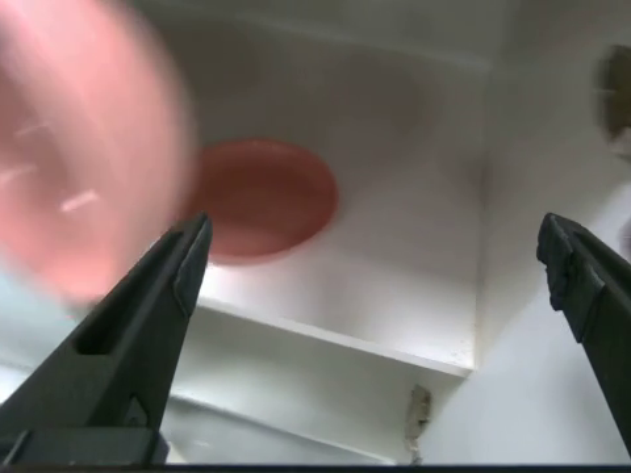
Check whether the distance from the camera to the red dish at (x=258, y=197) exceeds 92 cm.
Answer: No
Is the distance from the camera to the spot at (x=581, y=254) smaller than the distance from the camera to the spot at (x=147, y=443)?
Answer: No
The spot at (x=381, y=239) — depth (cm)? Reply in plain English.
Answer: The range from the camera to the spot at (x=381, y=239) is 38.0 cm.
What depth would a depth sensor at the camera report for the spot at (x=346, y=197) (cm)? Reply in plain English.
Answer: Relative to the camera, the spot at (x=346, y=197) sits at a depth of 40.3 cm.
